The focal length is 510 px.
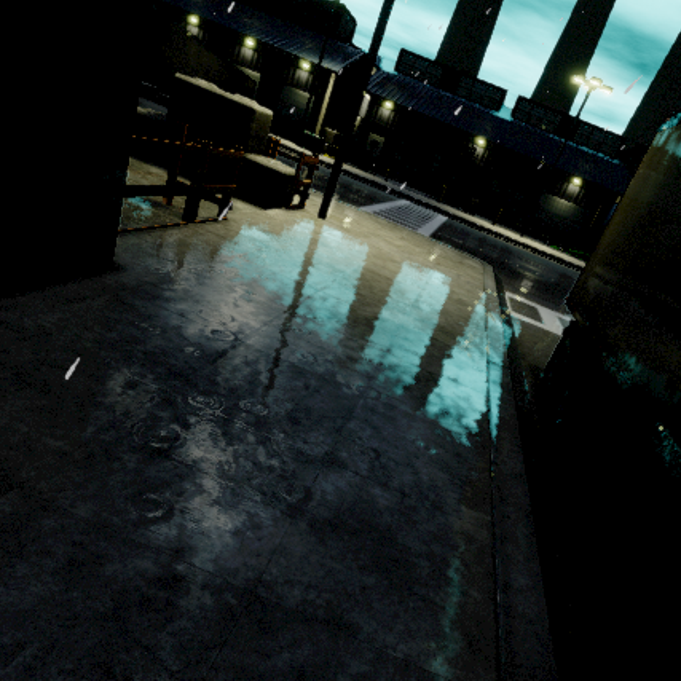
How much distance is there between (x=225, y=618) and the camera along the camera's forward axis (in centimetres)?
223

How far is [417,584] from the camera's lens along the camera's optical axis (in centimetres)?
274

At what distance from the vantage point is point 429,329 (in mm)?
7316

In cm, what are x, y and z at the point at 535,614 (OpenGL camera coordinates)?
(112, -158, -275)

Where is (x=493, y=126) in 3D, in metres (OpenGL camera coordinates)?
(13.29, 18.27, -44.21)

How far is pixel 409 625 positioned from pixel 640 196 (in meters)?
6.25

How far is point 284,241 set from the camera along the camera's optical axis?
918 centimetres

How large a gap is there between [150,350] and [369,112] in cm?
5011

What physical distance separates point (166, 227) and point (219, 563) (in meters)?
5.94

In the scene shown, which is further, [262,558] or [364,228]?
[364,228]

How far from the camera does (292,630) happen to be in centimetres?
226

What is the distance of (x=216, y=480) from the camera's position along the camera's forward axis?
119 inches

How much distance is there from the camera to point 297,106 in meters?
45.3

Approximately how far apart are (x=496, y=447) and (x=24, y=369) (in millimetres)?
3699

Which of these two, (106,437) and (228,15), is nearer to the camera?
(106,437)

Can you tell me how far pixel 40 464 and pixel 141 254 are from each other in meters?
3.83

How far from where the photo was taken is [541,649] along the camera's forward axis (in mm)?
2534

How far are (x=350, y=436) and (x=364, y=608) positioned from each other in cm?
158

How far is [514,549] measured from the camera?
3.24 m

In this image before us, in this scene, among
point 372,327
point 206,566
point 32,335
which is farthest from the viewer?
point 372,327

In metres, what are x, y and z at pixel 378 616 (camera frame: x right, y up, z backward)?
(0.19, -1.39, -2.47)

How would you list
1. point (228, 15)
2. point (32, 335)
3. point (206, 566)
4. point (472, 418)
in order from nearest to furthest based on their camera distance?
1. point (206, 566)
2. point (32, 335)
3. point (472, 418)
4. point (228, 15)

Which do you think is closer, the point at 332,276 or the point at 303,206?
the point at 332,276
